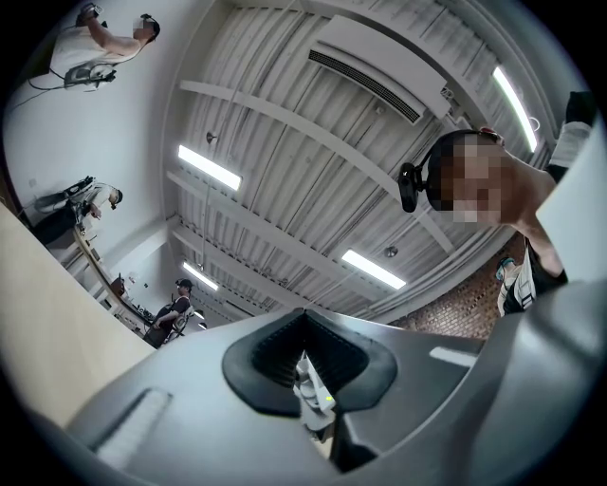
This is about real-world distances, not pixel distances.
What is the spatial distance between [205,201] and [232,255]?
1560 mm

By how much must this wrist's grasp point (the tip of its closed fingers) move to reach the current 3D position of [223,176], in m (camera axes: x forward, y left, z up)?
(1.538, 1.016, 0.892)

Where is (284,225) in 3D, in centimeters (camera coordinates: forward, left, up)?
(262.4, 30.5, 27.2)

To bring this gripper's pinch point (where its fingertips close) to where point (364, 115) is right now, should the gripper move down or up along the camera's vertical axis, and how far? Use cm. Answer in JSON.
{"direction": "up", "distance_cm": 165.9}

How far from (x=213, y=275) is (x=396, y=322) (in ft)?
17.379

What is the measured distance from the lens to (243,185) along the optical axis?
235.5 cm

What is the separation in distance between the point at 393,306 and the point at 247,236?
352.0cm

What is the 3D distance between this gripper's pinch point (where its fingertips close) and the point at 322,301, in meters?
3.954

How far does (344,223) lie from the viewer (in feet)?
7.606

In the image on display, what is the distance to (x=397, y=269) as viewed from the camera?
8.306 feet

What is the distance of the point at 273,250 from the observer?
9.893ft

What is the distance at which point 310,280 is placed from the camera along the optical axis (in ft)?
10.845

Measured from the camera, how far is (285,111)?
4.661ft

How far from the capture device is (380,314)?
2.913 metres

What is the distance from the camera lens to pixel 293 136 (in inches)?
69.04

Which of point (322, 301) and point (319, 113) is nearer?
point (319, 113)

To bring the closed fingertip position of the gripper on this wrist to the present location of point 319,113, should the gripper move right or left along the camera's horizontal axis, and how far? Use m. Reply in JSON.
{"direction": "right", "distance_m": 0.240}

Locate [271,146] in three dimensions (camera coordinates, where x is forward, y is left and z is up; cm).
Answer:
(189.4, 42.9, 139.8)

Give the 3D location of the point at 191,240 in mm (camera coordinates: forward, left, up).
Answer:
(3216, 2866, -16)

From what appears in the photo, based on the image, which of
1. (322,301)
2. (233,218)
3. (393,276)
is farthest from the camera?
(322,301)

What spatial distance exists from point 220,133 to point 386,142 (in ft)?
8.376

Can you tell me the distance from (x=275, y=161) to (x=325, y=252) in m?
1.827

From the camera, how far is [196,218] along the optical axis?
10.154 ft

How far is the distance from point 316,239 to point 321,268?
1.834 ft

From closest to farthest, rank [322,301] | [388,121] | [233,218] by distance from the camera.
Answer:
[388,121] < [233,218] < [322,301]

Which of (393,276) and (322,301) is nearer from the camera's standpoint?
(393,276)

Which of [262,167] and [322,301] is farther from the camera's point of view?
[322,301]
